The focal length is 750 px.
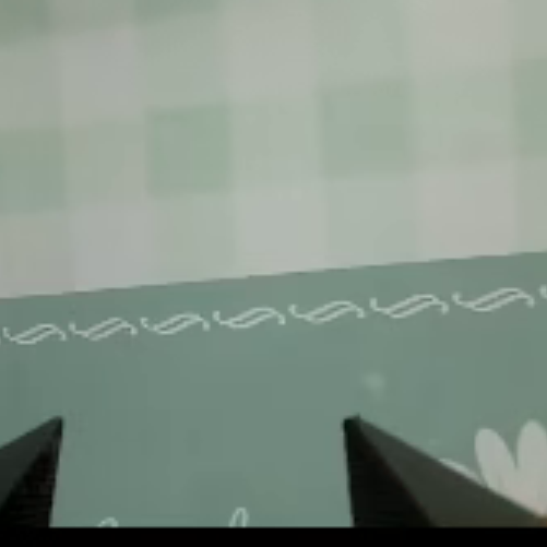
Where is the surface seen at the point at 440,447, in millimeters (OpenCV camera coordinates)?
(75, 78, 345)

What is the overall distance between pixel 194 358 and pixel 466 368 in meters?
0.124

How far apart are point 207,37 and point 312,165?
0.250 feet

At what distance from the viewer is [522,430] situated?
34.2 centimetres

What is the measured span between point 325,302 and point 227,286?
0.152 ft

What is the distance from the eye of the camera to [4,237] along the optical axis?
1.189 feet

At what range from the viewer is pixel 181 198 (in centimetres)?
35.3

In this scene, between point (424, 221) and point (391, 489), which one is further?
point (424, 221)

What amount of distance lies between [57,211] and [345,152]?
0.460ft

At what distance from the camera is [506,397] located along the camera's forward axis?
1.123 ft

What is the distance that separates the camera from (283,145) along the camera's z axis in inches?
13.65

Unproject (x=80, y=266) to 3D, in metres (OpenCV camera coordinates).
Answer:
(-0.094, -0.003, 0.360)

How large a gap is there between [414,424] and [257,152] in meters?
0.143

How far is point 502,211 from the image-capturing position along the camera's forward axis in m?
0.339

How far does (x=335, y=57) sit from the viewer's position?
34.2 centimetres

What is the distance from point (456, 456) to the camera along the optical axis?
345 mm

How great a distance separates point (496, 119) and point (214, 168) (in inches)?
4.91

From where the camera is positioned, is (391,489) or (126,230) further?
(126,230)

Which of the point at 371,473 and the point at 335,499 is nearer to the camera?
the point at 371,473

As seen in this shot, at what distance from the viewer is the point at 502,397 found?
342mm

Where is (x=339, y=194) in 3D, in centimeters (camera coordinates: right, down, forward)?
(2.9, -3.6, 34.6)
